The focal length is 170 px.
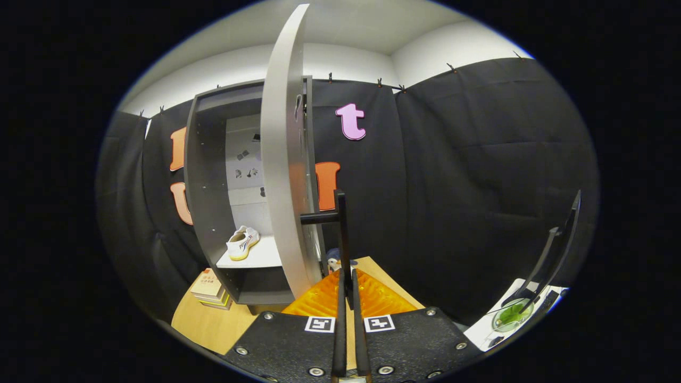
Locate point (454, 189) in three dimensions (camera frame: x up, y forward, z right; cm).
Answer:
(5.7, 78.6, 56.7)

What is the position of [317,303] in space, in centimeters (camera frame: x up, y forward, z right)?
(-7.2, 8.5, -1.6)

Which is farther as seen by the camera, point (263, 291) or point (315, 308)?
point (263, 291)

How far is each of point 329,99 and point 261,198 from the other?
0.718 meters

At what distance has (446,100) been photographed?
67.8 centimetres

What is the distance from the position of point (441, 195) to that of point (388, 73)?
106.8 centimetres

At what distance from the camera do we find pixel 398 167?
1.011m

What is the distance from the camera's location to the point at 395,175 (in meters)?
1.008

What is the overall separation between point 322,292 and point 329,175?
78.9 cm

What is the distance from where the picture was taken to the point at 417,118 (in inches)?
35.60

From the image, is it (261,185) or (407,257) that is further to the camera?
(407,257)

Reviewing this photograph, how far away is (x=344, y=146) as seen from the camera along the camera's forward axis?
0.898 meters

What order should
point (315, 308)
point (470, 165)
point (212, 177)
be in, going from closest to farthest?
point (315, 308)
point (212, 177)
point (470, 165)

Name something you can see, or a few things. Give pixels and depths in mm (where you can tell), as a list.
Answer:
- grey shoe cabinet (205, 181): 437 mm
- green glass bowl (509, 315)
- black stand (553, 249)
- wooden table (207, 318)
- small toy (334, 260)
- white shoe (242, 243): 479 mm

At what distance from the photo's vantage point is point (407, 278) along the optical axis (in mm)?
1168

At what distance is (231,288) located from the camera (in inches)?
17.61

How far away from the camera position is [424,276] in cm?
100.3

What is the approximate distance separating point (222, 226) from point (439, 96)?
1272 mm
